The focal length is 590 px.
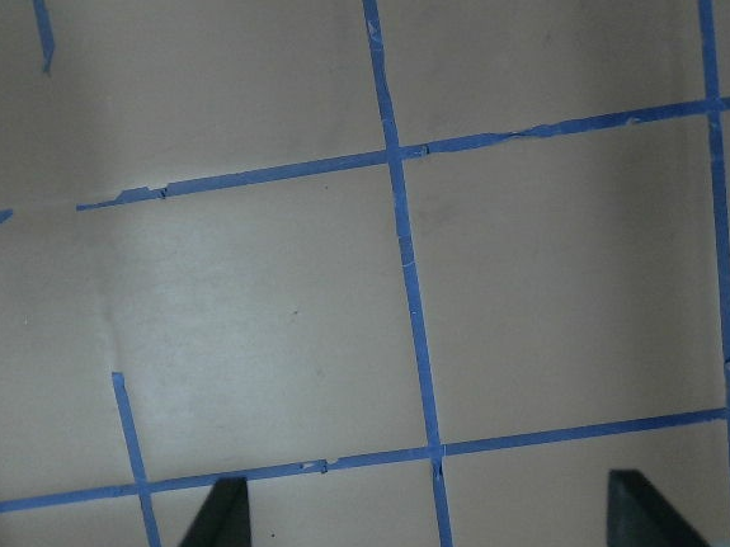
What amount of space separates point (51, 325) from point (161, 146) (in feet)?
0.561

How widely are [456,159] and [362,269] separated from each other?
110mm

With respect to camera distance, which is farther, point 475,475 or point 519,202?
point 475,475

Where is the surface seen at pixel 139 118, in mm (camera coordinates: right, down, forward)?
(-171, -117, 451)

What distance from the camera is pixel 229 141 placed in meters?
0.450

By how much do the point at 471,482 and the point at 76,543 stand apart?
13.37 inches

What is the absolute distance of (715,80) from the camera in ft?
1.387

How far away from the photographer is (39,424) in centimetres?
49.3

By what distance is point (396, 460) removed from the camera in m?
0.480

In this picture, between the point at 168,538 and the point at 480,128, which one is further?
the point at 168,538

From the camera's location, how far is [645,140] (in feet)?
1.417

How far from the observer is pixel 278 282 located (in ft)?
1.522

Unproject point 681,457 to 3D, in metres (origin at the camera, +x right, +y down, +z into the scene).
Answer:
(0.254, 0.148, 0.467)

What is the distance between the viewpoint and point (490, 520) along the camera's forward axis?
0.484m

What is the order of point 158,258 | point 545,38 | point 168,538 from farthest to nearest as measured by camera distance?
point 168,538
point 158,258
point 545,38

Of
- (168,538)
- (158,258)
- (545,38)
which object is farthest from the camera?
(168,538)

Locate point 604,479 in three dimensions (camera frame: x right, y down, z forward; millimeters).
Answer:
(194, 167, 473)

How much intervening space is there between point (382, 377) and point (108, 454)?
237 mm

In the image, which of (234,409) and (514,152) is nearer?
(514,152)

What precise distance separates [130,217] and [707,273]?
446 mm

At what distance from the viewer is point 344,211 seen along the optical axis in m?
0.453

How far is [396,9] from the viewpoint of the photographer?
1.407 ft

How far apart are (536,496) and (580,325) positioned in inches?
5.77
